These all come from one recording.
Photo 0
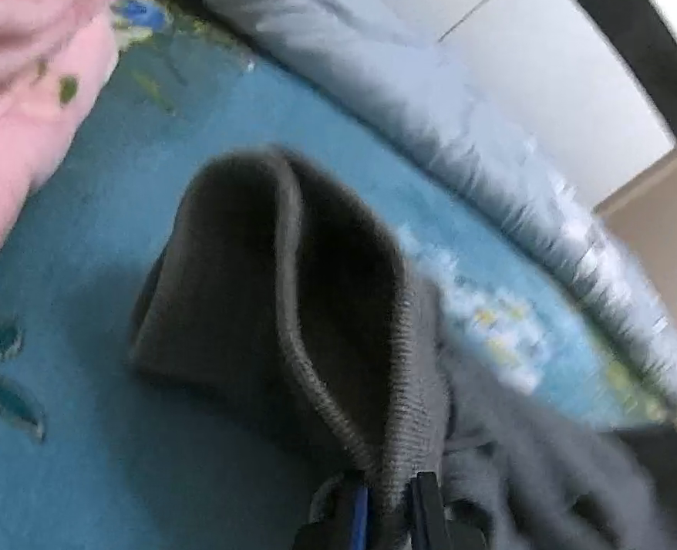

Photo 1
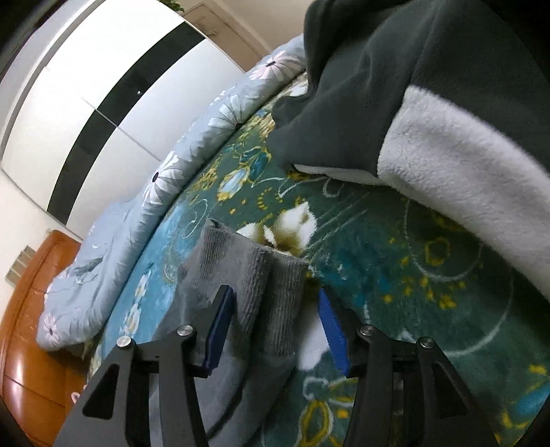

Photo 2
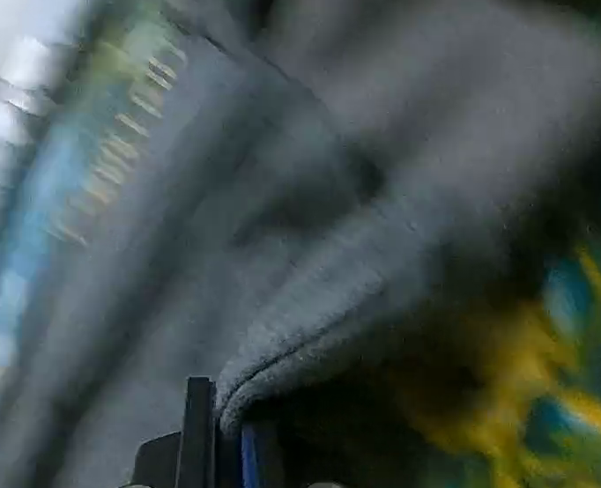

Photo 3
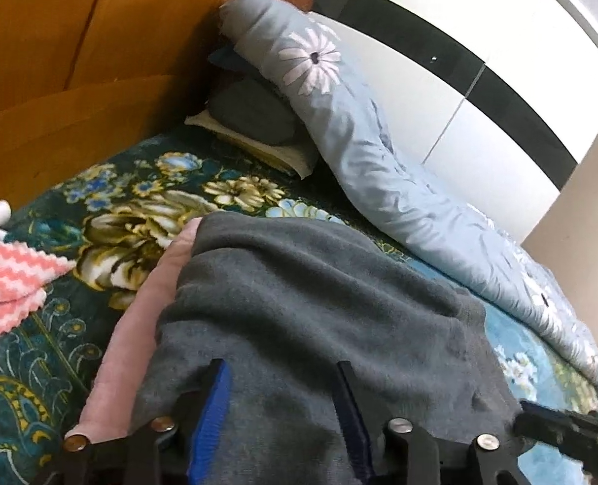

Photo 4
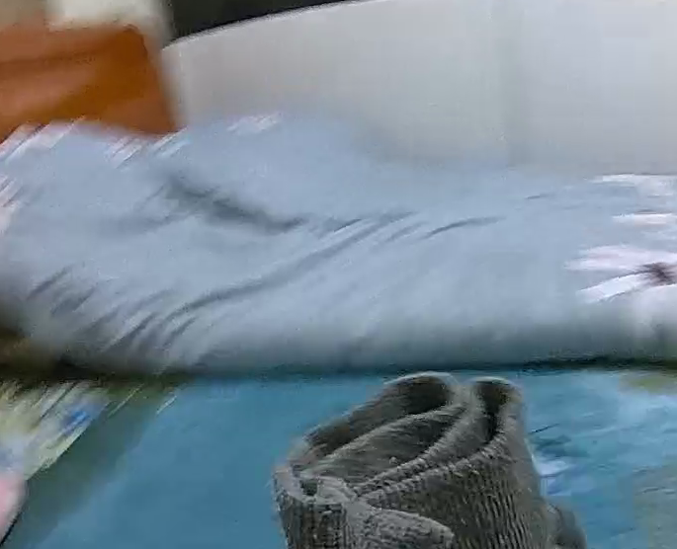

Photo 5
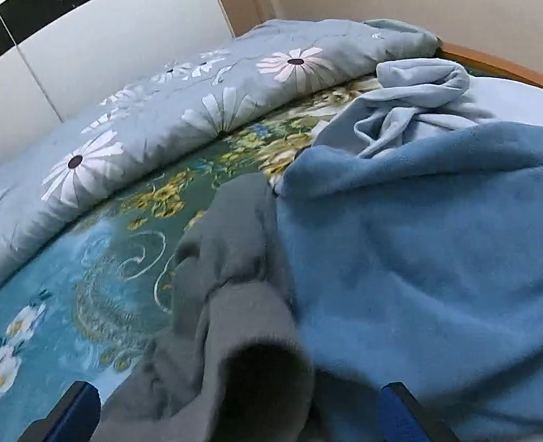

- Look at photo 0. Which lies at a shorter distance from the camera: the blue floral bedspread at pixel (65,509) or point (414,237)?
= blue floral bedspread at pixel (65,509)
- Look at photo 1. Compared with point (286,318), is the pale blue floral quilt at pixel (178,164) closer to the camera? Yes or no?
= No.
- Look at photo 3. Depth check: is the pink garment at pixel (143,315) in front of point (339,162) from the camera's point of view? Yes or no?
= Yes.
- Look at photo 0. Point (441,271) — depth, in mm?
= 409
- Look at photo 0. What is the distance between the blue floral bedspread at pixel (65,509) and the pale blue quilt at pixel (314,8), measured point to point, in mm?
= 505
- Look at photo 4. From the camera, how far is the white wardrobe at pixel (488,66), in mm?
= 1614
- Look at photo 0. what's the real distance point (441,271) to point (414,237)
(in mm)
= 39
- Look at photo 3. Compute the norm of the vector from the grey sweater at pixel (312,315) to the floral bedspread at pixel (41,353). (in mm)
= 187
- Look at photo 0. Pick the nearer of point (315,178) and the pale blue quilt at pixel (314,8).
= point (315,178)
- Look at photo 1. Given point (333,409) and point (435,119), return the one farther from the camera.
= point (333,409)
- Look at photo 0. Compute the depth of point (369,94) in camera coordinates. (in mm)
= 493
